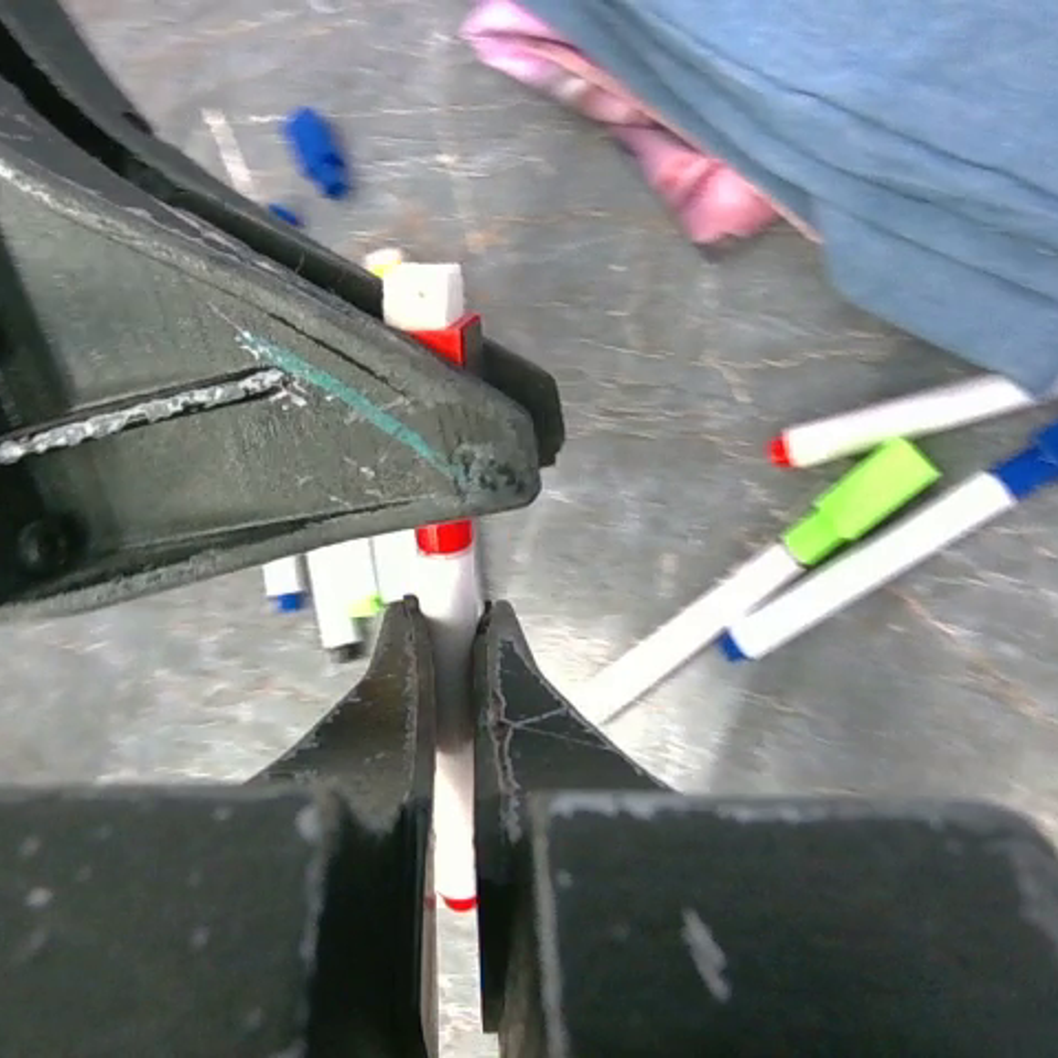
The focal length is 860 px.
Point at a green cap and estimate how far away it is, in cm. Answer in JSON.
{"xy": [895, 472], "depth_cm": 19.1}
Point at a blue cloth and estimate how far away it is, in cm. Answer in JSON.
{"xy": [973, 153], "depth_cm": 17.1}
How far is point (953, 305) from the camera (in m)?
0.178
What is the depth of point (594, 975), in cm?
3.1
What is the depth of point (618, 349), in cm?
23.9
